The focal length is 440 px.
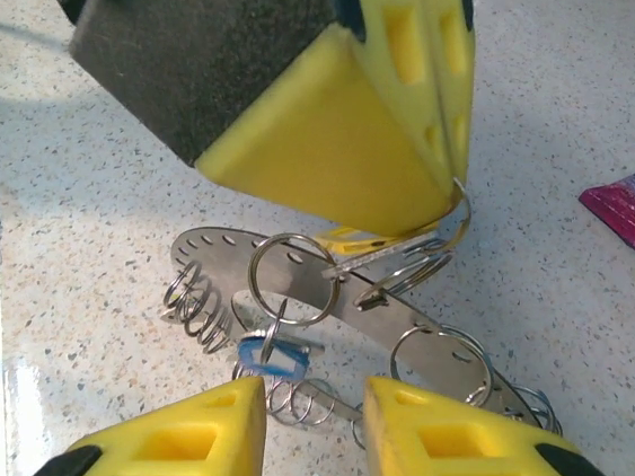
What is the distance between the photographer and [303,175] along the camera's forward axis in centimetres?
6.7

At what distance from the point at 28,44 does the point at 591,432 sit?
464mm

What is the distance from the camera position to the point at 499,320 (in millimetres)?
260

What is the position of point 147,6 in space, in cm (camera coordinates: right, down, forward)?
(-2.4, -3.3, 6.2)

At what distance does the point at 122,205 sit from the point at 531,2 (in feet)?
1.522

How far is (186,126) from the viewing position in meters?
0.067

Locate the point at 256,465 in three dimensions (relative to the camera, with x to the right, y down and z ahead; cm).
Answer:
(-1.2, 4.3, 8.4)

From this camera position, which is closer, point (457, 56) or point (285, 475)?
point (457, 56)

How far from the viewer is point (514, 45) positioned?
42.0 cm

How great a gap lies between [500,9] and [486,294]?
1.111 ft

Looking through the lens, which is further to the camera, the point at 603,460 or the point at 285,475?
the point at 603,460

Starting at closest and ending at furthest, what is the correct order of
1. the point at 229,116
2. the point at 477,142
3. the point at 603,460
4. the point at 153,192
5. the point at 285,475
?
the point at 229,116, the point at 285,475, the point at 603,460, the point at 153,192, the point at 477,142

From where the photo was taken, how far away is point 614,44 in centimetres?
44.1

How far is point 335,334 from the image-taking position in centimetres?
24.3

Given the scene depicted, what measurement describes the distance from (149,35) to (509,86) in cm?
38.7

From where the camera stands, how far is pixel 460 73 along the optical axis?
80 millimetres

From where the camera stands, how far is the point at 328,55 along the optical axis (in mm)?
50
